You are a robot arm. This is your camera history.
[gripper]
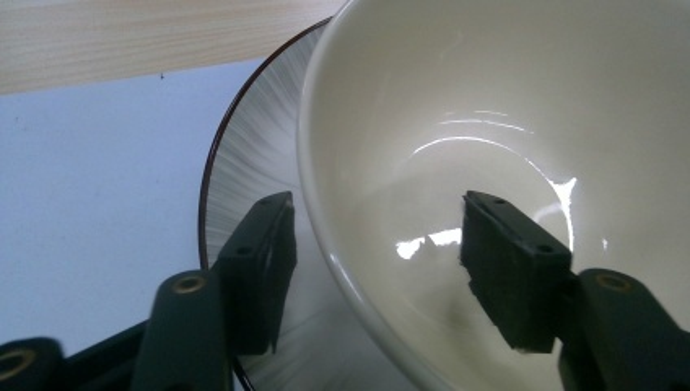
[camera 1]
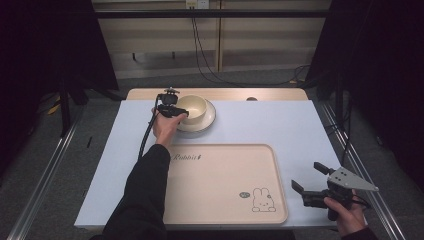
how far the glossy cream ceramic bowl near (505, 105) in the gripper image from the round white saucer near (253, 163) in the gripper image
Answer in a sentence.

I'd say 4.1 inches.

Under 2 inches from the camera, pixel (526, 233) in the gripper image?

no

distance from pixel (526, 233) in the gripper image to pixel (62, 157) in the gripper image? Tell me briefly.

About 6.4 inches.

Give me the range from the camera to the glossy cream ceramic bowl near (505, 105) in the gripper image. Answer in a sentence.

I'd say 5.7 inches.

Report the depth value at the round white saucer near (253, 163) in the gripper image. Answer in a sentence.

I'd say 4.7 inches.

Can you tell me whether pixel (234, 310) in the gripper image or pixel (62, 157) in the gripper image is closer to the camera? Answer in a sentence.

I'd say pixel (234, 310) in the gripper image.

